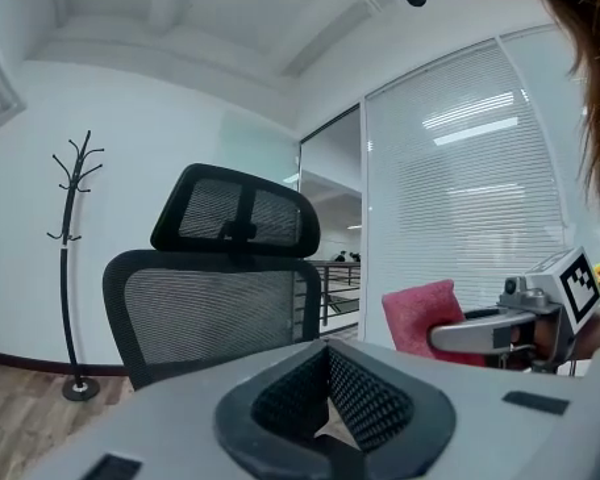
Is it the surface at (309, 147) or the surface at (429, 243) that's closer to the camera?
the surface at (429, 243)
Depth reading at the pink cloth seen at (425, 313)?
0.164 m
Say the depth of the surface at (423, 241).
0.977 m
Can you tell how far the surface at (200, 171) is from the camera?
0.343 m
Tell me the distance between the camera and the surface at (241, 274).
0.493 m
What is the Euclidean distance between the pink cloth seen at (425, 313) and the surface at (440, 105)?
1.355 m
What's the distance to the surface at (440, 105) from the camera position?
0.884 m
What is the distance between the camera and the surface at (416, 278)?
0.992 m
